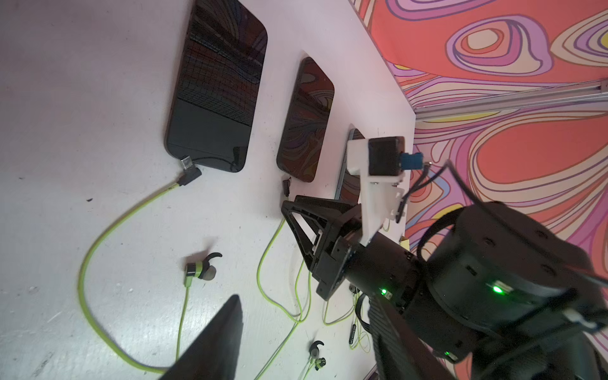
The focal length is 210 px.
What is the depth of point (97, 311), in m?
0.143
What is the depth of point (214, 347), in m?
0.066
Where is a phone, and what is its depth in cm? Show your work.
Pixel: (226, 38)
Edge pixels: (178, 75), (258, 90)
Size in pixels = √((258 - 178)² + (90 - 75)²) = 81 px
Real size ≈ 7.4 cm
Distance from the camera = focal length · real size / size in pixels = 210 · 7.4 / 81 = 19.2 cm
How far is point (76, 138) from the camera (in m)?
0.132
